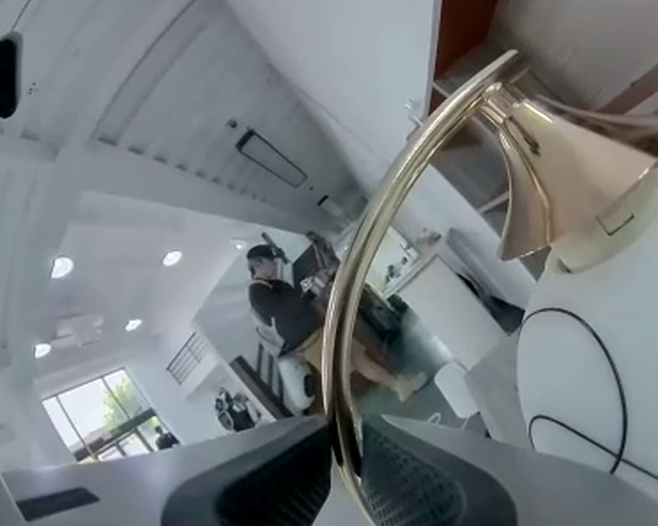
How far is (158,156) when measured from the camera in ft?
5.653

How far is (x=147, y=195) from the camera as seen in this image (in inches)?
66.54

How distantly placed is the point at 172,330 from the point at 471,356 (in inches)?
198.30

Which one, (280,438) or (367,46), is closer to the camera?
(280,438)

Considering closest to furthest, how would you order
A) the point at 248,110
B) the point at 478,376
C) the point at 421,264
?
1. the point at 478,376
2. the point at 421,264
3. the point at 248,110

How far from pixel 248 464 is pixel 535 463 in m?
0.081

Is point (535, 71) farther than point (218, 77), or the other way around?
point (218, 77)

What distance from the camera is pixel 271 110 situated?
6.977 ft

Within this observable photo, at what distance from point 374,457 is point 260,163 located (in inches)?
91.20

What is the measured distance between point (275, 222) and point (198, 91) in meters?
1.953

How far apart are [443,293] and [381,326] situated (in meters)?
2.242

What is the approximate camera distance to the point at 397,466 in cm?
7.1

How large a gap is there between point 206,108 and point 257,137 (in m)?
0.420

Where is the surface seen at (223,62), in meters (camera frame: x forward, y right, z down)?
(1.502, -0.708, -1.306)

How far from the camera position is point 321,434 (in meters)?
0.088

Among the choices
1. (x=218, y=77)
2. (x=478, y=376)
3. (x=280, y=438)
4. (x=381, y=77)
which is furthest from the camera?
(x=218, y=77)

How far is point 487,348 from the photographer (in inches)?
42.06

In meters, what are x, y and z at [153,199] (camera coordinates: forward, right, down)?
(1.733, -1.250, -0.459)

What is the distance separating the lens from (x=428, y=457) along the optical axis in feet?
0.204

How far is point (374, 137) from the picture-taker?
136.7cm

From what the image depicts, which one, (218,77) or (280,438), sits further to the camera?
(218,77)

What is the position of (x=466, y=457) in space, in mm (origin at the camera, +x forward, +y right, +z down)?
(60, 39, 56)

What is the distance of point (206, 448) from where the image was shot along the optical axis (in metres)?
0.069
